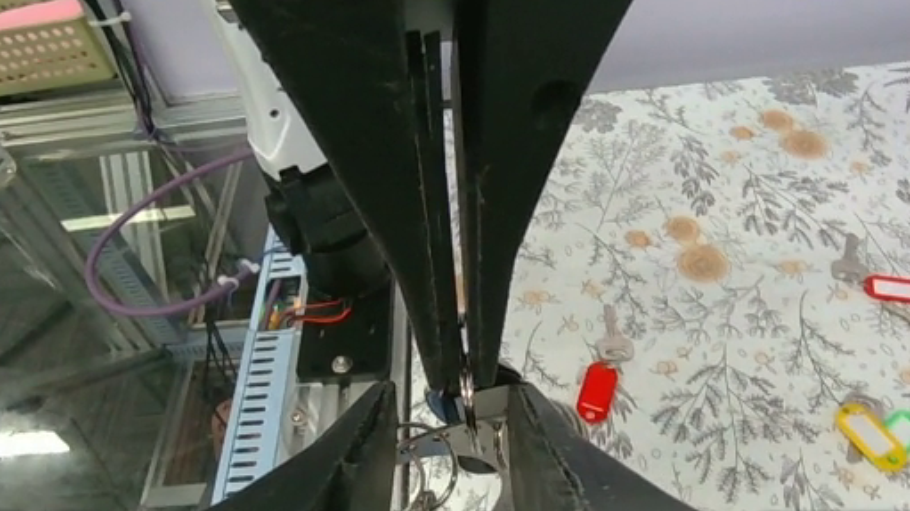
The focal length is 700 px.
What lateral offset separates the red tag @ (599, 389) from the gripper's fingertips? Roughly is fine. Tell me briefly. From here, 0.10 m right.
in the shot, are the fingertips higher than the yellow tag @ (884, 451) Yes.
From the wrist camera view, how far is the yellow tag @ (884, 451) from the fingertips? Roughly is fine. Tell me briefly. Looks like 0.40 m.
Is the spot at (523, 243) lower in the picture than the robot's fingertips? No.
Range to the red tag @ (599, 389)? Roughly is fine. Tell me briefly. I'd say 0.48 m.
